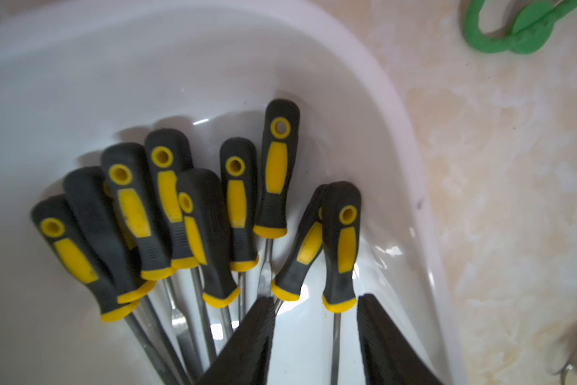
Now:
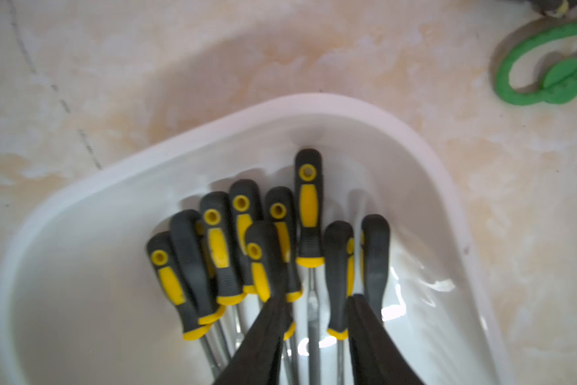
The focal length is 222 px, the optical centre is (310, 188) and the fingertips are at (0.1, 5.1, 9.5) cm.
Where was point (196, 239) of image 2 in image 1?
[105, 203]
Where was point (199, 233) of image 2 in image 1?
[108, 195]
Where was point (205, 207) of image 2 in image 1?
[109, 162]
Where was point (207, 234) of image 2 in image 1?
[117, 196]
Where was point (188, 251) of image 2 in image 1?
[95, 218]
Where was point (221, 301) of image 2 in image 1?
[147, 276]
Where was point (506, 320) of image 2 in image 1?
[454, 275]
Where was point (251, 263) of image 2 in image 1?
[184, 217]
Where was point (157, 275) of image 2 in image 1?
[53, 250]
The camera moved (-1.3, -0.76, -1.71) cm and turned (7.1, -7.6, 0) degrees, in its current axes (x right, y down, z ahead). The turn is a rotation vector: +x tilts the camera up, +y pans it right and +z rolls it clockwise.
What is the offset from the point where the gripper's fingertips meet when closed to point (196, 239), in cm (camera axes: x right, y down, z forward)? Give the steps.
Match in image 1: (105, 203)
Lens distortion: small
Without the rotation = (105, 203) rotated by (-7.1, 7.6, 0) degrees = (151, 228)
Shift in x = 151 - 196 = -45 px
Pixels from centre = 151 - 310 = -159 px
Depth = (focal length * move right - pixels from centre * move ahead) / shift = (222 * (-1.3) - (-159) * (-1.71)) / (-45) = (-288.6 - 271.89) / (-45) = -560.49 / (-45) = 12.5 cm
Right of the camera ~ -6.4 cm
Down from the camera ~ 2.7 cm
Offset = (right, down, depth) - fingertips = (-6.4, 2.7, 12.5) - (0.1, 5.1, 9.5) = (-6.5, -2.4, 3.0) cm
Between the fingers? no
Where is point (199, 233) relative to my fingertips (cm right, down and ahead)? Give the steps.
Match in image 1: (108, 195)
Lens distortion: small
Without the rotation = (108, 195) rotated by (-7.1, 7.6, 0) degrees = (155, 221)
Shift in x = 155 - 199 = -44 px
Pixels from centre = 155 - 310 = -155 px
Depth = (focal length * move right - pixels from centre * move ahead) / shift = (222 * (-1.3) - (-155) * (-1.71)) / (-44) = (-288.6 - 265.05) / (-44) = -553.65 / (-44) = 12.6 cm
Right of the camera ~ -6.3 cm
Down from the camera ~ 2.3 cm
Offset = (right, down, depth) - fingertips = (-6.3, 2.3, 12.6) - (0.1, 5.1, 9.5) = (-6.4, -2.8, 3.1) cm
Between the fingers? no
